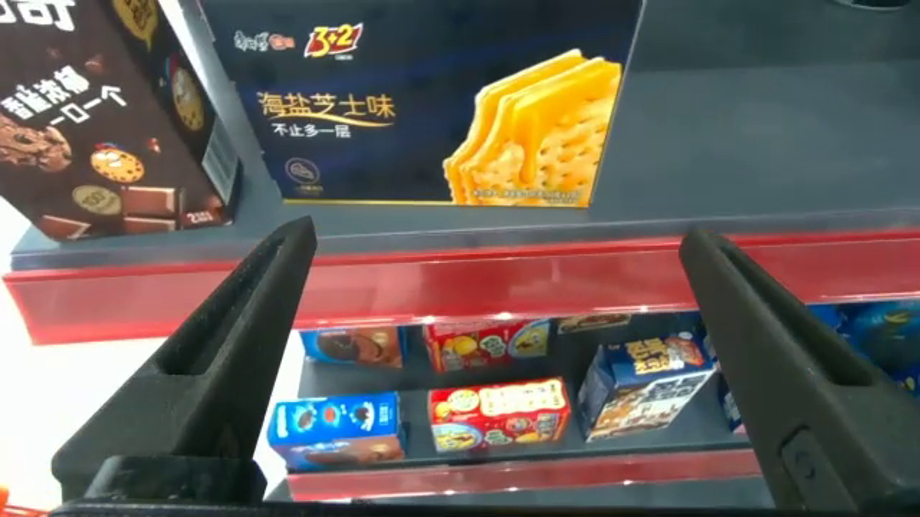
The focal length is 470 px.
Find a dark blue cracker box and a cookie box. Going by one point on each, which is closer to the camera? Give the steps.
Dark blue cracker box: pixel (339, 430), depth ~ 47.3 cm
Cookie box: pixel (371, 345), depth ~ 57.6 cm
Depths: 47.3 < 57.6
Closer to the camera: dark blue cracker box
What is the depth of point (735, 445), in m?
0.537
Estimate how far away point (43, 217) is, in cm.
21.5
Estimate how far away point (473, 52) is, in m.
0.176
